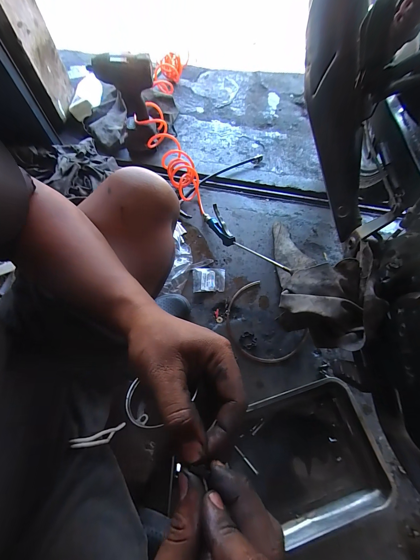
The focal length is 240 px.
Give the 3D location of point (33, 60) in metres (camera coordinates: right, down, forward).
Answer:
(-0.529, -0.655, 0.732)

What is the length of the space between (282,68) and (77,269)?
205.7 centimetres

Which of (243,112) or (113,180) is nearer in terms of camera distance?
(113,180)

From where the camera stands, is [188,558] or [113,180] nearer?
[188,558]

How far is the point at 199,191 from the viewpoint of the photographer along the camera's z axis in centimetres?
84.5

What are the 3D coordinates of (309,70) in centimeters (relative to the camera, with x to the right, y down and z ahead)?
(20.6, -43.4, 50.9)

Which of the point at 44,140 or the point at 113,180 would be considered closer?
the point at 113,180

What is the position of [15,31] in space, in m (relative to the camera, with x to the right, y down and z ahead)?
(-0.530, -0.678, 0.667)

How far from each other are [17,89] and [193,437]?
3.075 ft

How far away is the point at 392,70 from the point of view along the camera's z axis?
0.374m

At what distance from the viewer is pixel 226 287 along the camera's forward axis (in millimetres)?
699

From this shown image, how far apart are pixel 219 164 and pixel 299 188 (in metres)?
0.296

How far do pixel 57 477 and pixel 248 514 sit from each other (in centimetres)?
26.4

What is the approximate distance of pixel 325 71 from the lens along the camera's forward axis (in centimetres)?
48.1

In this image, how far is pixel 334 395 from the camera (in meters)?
0.580

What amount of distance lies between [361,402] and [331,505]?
223mm

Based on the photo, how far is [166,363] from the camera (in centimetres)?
17.8

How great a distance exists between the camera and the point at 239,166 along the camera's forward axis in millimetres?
874

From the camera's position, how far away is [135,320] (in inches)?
8.02

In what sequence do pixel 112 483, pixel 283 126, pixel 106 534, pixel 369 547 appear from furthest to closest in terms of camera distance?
pixel 283 126, pixel 369 547, pixel 112 483, pixel 106 534

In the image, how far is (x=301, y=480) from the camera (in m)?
0.535

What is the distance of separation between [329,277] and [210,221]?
44.3 cm

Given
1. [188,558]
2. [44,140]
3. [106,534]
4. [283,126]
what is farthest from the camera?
[283,126]
